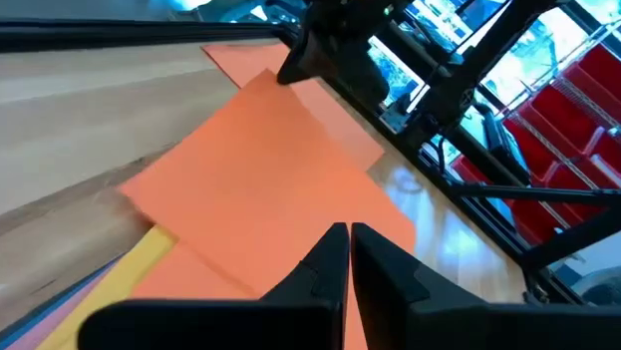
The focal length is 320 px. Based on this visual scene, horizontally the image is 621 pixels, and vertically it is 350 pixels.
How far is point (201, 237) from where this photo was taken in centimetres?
28.5

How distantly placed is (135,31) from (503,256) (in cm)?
82.1

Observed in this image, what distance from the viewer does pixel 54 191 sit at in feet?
0.787

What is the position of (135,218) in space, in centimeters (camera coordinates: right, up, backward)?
(-14.5, -3.6, -26.5)

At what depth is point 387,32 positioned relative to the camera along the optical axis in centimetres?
116.5

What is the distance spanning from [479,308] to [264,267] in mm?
289

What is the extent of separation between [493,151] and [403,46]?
0.484m

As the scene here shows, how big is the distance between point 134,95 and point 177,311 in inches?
15.12

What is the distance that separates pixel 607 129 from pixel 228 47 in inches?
146.21

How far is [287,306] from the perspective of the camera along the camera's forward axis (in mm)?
34

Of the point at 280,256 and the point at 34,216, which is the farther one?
the point at 280,256

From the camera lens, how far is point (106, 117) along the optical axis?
12.39 inches

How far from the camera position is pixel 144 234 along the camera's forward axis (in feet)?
0.856

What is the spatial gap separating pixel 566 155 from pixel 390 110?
10.293ft

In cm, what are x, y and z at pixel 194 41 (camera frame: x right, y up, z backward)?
(-18.3, 21.1, -51.1)

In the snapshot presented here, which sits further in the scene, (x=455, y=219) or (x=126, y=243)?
(x=455, y=219)

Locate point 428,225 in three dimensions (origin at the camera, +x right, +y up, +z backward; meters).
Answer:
(0.217, -0.094, -0.592)

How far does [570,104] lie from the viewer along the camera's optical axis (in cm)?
292.3

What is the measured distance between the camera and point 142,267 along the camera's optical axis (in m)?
0.240

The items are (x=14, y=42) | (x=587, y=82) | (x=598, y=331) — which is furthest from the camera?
(x=587, y=82)

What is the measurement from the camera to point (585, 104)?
291.1cm

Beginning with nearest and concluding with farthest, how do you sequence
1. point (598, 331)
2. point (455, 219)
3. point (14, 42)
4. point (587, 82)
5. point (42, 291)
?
point (598, 331) → point (42, 291) → point (14, 42) → point (455, 219) → point (587, 82)

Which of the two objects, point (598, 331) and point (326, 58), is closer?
point (598, 331)
